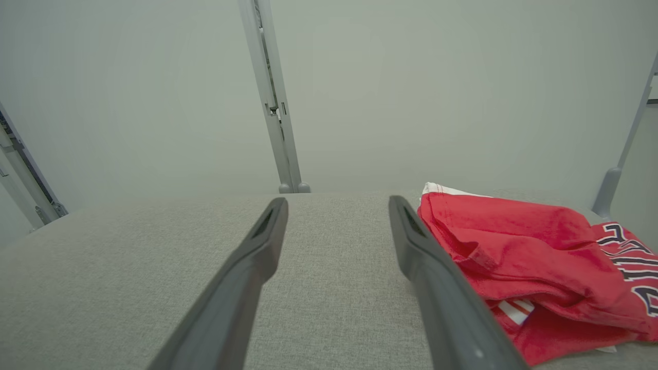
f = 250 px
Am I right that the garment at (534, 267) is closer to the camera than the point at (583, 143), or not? Yes.
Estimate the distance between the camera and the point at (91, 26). 70.0 centimetres.
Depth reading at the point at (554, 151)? 69.1 centimetres.
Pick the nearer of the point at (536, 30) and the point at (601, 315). The point at (601, 315).
